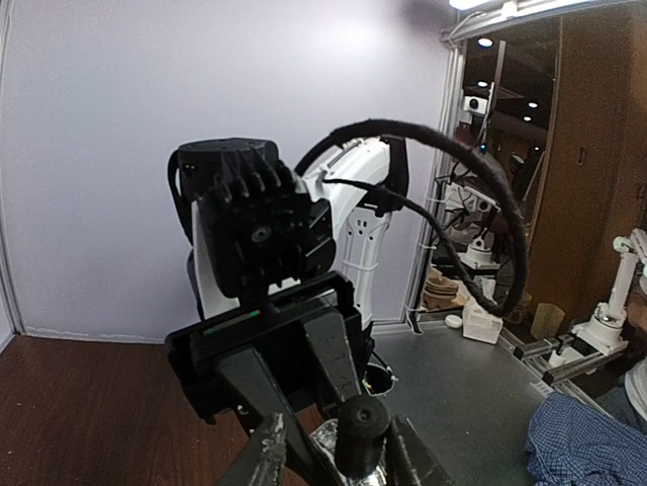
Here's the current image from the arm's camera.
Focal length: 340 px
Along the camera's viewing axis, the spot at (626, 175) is 179.4 centimetres out.
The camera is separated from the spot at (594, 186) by 199.3 centimetres.
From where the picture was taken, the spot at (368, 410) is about 8.6 centimetres away.
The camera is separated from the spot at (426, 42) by 64.6 centimetres.
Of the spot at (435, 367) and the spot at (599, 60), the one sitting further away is the spot at (599, 60).
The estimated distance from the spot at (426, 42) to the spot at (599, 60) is 238.7 centimetres.
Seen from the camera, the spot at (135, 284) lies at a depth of 64.8 centimetres.
